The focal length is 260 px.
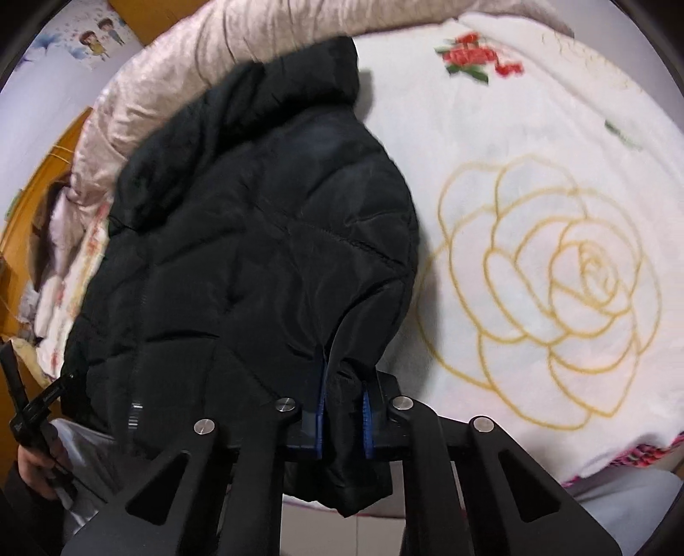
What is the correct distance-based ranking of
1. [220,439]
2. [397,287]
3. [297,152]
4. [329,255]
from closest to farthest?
[220,439] < [397,287] < [329,255] < [297,152]

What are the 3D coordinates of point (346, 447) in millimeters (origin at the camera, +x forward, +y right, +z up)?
(81, 2, -56)

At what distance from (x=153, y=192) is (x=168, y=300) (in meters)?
0.156

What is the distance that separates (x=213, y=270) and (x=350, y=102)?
222 millimetres

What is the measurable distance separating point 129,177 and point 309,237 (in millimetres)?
343

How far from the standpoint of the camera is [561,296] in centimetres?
12.2

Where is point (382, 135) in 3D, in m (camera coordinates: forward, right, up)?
(0.225, 0.041, 0.148)

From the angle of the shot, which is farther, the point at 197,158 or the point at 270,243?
the point at 197,158

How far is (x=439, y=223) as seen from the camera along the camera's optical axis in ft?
0.558

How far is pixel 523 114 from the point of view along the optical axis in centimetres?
17.0

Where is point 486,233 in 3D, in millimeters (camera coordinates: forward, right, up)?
(154, 98, 36)

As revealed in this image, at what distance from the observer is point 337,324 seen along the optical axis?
0.380 ft

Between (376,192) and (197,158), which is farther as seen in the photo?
(197,158)

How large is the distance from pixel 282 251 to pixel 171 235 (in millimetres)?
156

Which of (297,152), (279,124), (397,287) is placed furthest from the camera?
(279,124)

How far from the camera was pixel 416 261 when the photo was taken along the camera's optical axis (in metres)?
0.138

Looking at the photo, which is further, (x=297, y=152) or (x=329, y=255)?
(x=297, y=152)

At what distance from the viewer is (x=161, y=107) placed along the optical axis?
48.7 cm

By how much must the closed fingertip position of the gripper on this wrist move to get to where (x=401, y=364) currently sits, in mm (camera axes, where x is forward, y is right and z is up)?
(21, 35, -9)

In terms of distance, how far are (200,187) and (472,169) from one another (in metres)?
0.264

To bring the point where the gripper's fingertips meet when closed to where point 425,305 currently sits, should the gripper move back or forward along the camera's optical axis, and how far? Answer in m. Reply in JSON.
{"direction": "forward", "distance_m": 0.028}

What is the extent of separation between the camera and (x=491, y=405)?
122mm

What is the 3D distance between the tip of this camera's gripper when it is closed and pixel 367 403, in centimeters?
4.7

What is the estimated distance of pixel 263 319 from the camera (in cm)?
14.8

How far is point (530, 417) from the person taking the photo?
0.110 metres

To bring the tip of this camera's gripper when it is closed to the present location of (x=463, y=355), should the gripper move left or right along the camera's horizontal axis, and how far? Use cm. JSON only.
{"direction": "right", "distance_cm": 7.1}

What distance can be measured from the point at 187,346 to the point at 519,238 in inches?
9.48
